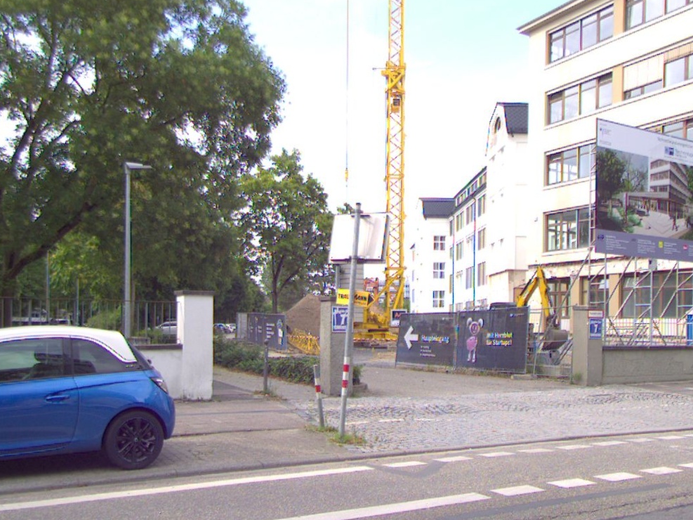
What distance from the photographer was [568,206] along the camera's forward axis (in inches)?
1815

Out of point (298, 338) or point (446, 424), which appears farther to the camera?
point (298, 338)

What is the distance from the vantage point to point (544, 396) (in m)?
14.3

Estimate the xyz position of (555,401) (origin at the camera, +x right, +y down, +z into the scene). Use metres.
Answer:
(4.20, 2.74, 13.82)

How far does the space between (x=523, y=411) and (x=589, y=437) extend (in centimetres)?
287

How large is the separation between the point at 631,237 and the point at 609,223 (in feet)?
3.71

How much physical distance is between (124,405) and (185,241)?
38.5 feet

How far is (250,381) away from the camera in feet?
48.1

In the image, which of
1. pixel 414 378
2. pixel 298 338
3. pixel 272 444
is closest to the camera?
pixel 272 444

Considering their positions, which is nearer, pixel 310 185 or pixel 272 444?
pixel 272 444

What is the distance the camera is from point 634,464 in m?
7.47

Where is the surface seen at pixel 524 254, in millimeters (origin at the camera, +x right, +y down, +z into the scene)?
(12071, -302, 47363)

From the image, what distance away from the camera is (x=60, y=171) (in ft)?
64.0

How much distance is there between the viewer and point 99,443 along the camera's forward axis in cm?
714

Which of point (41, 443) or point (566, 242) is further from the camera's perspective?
point (566, 242)

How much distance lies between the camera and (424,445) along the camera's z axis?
885cm

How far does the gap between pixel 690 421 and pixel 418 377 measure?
7240 millimetres

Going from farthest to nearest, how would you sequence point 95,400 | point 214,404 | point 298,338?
1. point 298,338
2. point 214,404
3. point 95,400

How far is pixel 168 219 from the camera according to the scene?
1805 cm

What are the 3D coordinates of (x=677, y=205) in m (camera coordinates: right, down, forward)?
(9.86, -1.52, 21.06)

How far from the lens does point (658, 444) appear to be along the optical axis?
8.89 meters

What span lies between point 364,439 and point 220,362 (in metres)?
11.7

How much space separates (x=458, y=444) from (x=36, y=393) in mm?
5306
